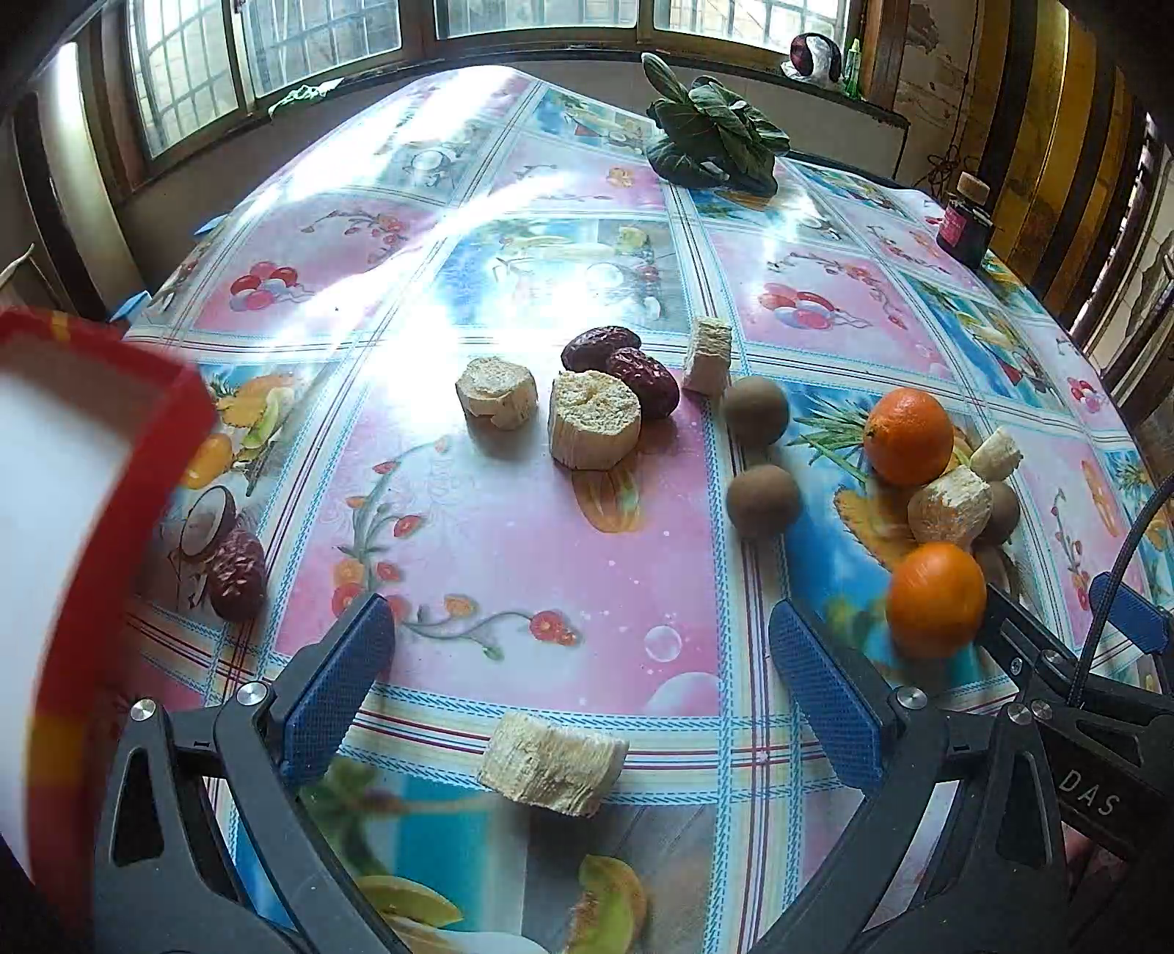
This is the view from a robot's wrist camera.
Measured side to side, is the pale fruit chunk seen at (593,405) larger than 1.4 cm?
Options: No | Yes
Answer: Yes
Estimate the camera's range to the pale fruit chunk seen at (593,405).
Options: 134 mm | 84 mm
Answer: 134 mm
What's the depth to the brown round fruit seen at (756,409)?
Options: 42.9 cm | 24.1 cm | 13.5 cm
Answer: 13.5 cm
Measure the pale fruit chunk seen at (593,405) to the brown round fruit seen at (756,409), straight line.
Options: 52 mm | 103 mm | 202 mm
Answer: 52 mm
